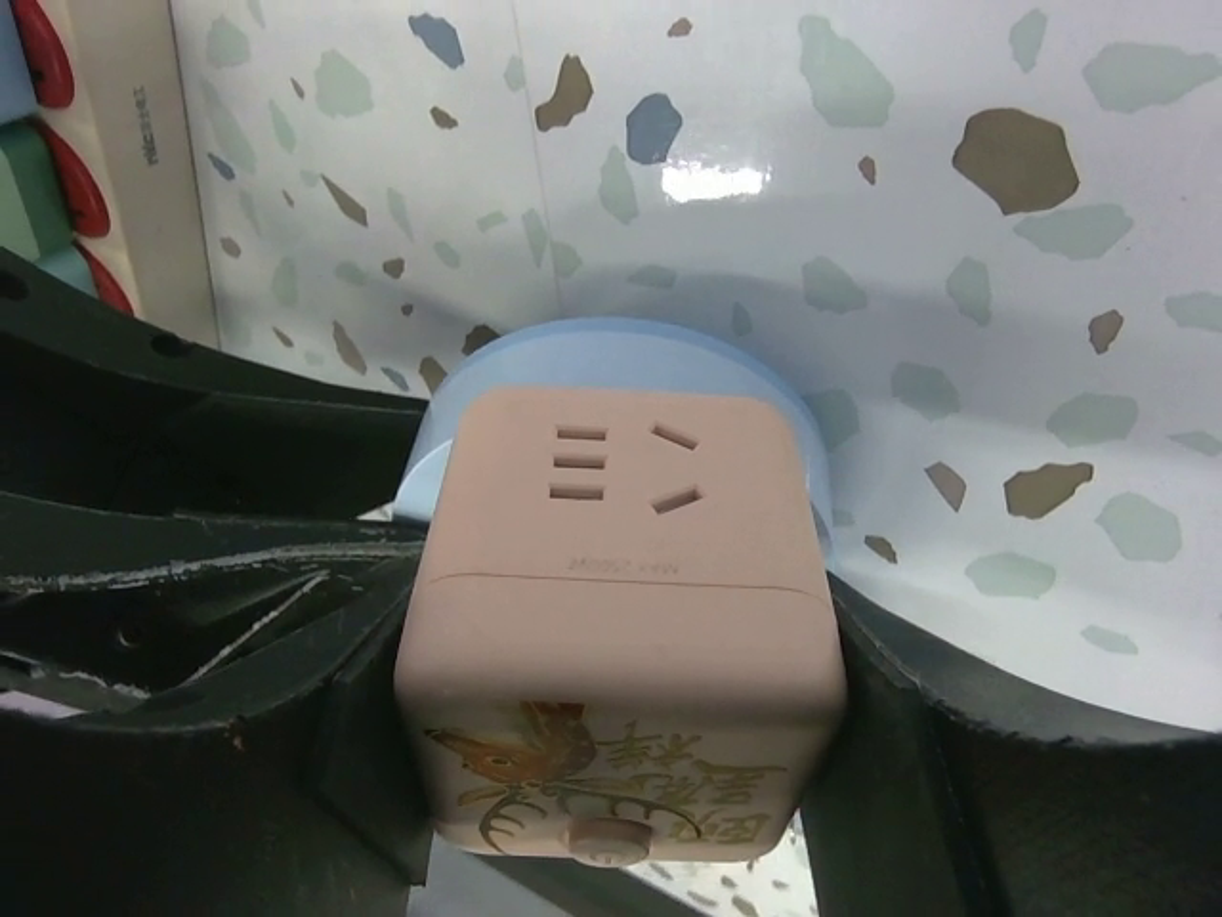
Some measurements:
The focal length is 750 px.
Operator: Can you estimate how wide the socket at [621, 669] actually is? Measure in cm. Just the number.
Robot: 5.4
